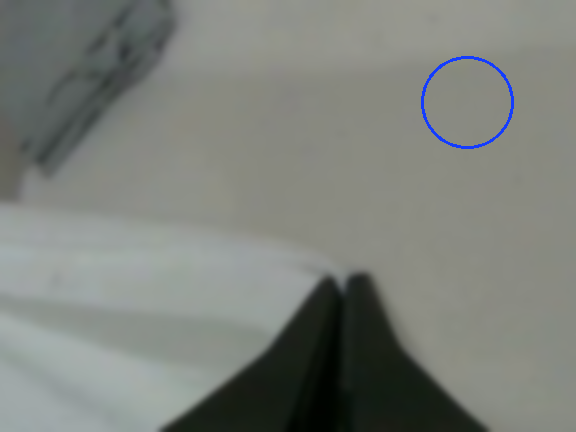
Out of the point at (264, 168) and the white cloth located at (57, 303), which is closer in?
white cloth located at (57, 303)
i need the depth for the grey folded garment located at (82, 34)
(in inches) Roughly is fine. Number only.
29
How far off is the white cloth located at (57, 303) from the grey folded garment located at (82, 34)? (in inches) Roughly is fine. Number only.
20
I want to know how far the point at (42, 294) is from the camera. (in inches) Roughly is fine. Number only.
10
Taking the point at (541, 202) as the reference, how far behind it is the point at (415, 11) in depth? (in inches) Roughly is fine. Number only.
4
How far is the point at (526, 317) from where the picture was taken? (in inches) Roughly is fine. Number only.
17
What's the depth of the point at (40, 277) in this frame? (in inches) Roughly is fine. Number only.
10
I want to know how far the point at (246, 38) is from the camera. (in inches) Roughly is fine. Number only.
25
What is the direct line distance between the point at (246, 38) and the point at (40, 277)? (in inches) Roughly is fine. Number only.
16
